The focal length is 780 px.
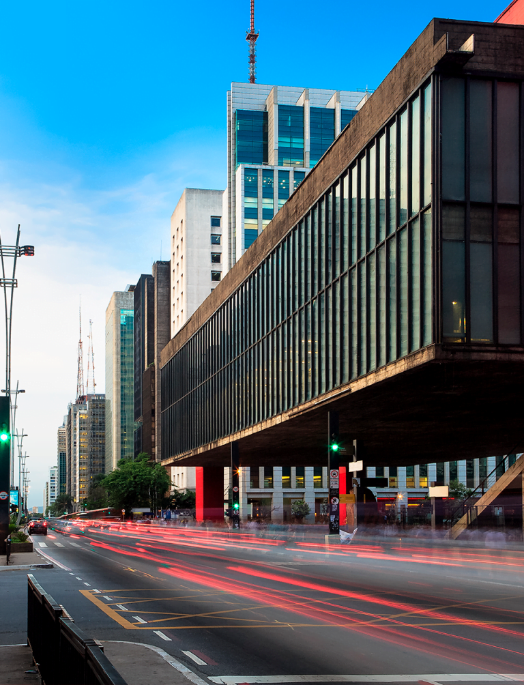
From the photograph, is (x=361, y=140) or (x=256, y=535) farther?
(x=256, y=535)

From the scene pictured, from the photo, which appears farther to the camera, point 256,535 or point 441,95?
point 256,535

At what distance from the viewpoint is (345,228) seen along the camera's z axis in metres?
37.7

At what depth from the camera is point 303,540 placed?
4484 cm

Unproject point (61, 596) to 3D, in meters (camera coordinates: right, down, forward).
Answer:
(-5.02, 6.36, 19.48)

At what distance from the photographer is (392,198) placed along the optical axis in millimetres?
32500

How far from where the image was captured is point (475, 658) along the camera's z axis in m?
10.9

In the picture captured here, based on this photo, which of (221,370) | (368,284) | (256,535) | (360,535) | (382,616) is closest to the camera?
(382,616)

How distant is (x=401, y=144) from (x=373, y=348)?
8.62 metres

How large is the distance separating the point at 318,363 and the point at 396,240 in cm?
1096

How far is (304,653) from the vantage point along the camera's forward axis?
11328 millimetres

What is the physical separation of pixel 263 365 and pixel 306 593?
32.3 m

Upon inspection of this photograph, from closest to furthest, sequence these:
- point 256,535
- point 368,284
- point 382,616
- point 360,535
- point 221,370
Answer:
point 382,616 < point 368,284 < point 360,535 < point 256,535 < point 221,370

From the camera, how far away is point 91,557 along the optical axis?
39.3 m

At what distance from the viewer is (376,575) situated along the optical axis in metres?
25.9

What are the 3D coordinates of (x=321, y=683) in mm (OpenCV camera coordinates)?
(722, 4121, 9422)

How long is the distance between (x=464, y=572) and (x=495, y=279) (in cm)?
1052

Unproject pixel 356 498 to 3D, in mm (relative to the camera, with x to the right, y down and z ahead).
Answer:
(5803, 9574, 47844)

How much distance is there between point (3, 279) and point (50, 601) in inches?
1519

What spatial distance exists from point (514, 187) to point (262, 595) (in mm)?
18459

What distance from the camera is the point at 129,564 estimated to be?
32.5m

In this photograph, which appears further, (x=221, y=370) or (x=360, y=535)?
(x=221, y=370)

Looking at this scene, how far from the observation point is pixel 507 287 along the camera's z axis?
95.0 ft
